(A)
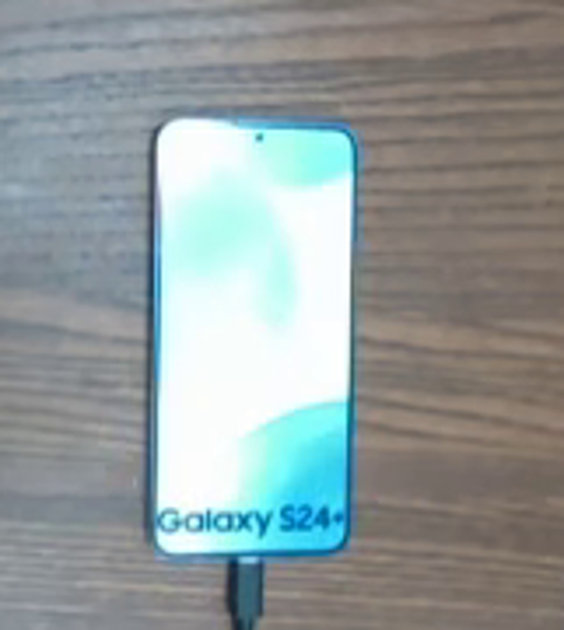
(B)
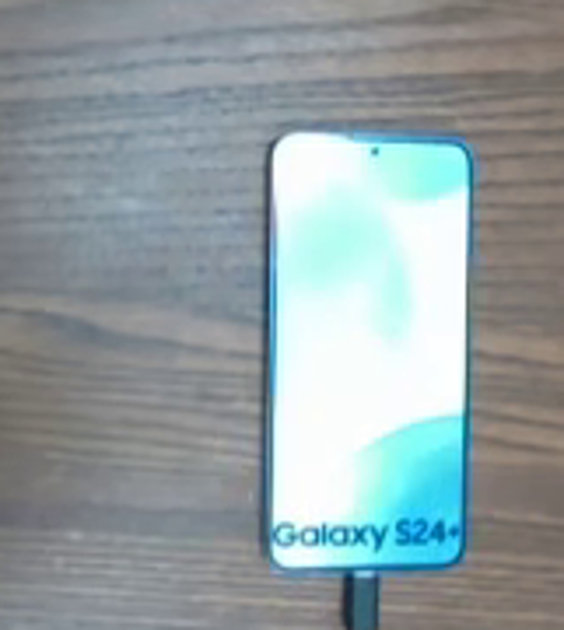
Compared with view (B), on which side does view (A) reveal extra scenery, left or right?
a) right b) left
a)
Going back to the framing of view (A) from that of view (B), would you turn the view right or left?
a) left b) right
b)
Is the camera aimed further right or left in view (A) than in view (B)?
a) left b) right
b)
